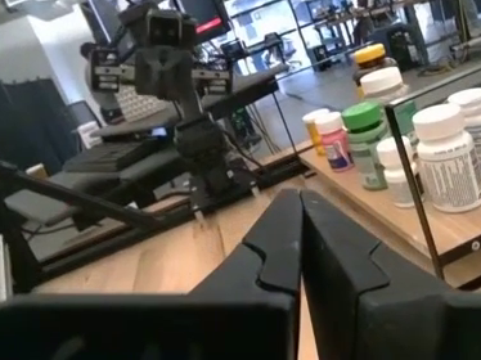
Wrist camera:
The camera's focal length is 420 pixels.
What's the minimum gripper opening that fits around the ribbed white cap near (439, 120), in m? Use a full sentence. The true width of the ribbed white cap near (439, 120) is 0.044 m.
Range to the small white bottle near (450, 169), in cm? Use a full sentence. The small white bottle near (450, 169) sits 37.6 cm from the camera.
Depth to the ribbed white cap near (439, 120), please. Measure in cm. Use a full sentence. The range from the camera to the ribbed white cap near (439, 120) is 37.1 cm.
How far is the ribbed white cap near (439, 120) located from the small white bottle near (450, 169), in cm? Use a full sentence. Going straight from the ribbed white cap near (439, 120) to the small white bottle near (450, 169) covers 4.6 cm.
